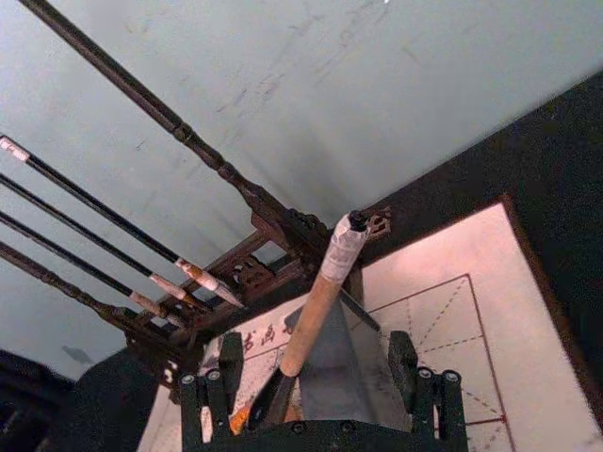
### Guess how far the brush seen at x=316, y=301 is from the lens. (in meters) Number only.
0.188

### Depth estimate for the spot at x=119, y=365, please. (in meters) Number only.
0.718

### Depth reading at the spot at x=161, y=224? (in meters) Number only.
0.497

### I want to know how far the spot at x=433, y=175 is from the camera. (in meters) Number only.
0.374

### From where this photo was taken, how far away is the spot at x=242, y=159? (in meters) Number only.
0.407

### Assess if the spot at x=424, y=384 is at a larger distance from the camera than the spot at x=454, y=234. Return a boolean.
false

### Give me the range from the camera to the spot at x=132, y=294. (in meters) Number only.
0.372

